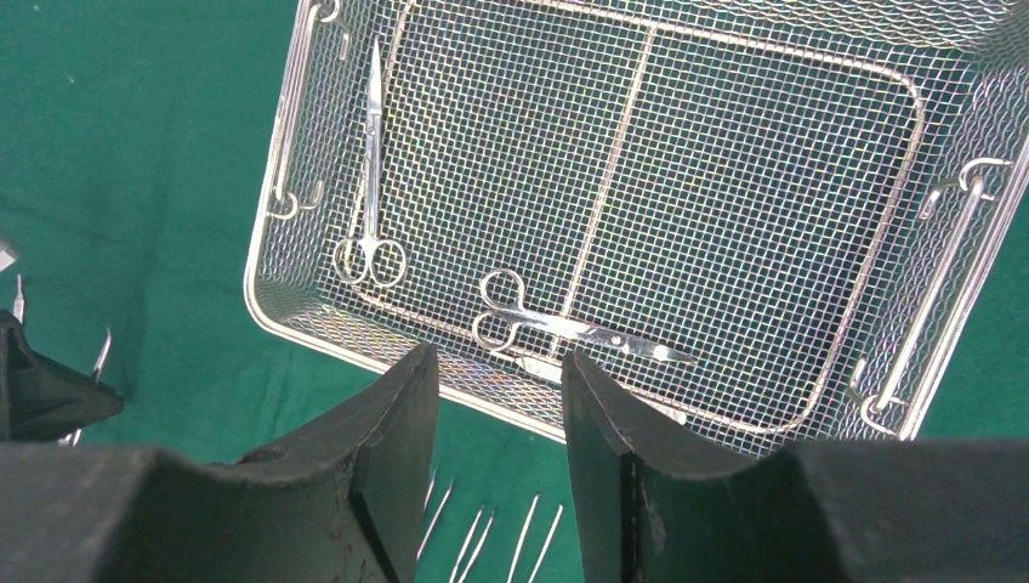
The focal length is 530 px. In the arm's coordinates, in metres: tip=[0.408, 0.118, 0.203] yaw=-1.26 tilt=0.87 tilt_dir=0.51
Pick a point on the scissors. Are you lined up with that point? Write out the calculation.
Scissors: pixel (576, 330)
Spot straight below the gripper: (568, 318)
Offset right in the picture ≈ 0.006 m
Offset up in the picture ≈ -0.008 m
Picture right, in the arm's axes = (cos(yaw), sin(yaw)) = (cos(-1.26), sin(-1.26)) = (0.306, -0.952)
Picture up, in the arm's axes = (-sin(yaw), cos(yaw)) = (0.952, 0.306)
Move = offset right * picture right + offset up * picture up = 0.006 * (0.306, -0.952) + (-0.008) * (0.952, 0.306) = (-0.006, -0.008) m
New position = tip + move = (0.408, 0.118) + (-0.006, -0.008) = (0.402, 0.110) m
Distance to move = sqrt((-0.006)^2 + (-0.008)^2) = 0.010 m
Lined up (within 0.02 m)? 0.010 < 0.02, so yes
